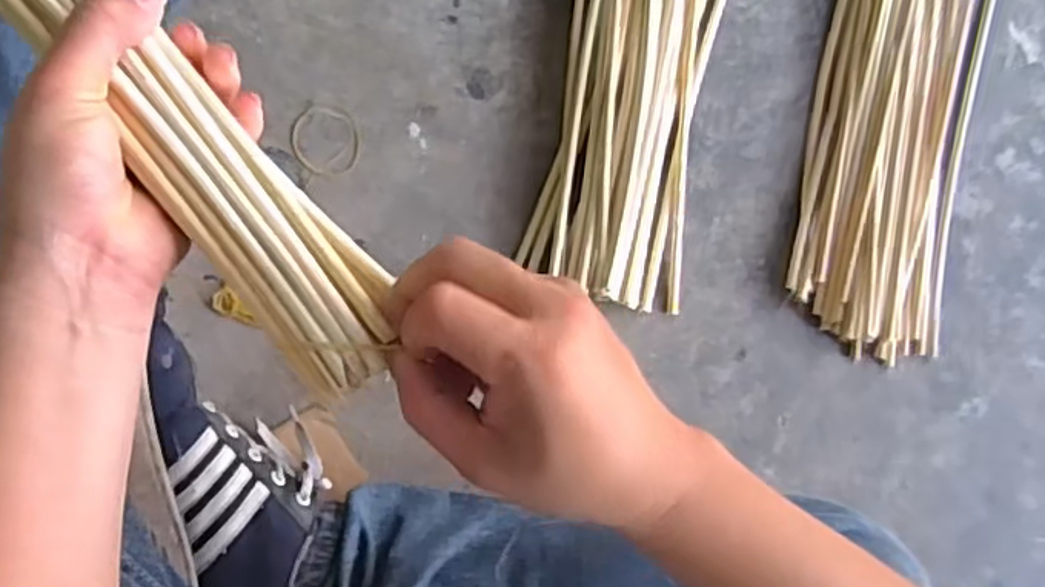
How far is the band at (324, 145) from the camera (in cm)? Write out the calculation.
Edges: (323, 104), (323, 179)
Real span ≈ 5.3 cm
Span in pixels = 179 - 104 = 75 px
Focal length ≈ 880 px
Depth = focal length * real span / span in pixels = 880 * 5.3 / 75 = 62.2 cm
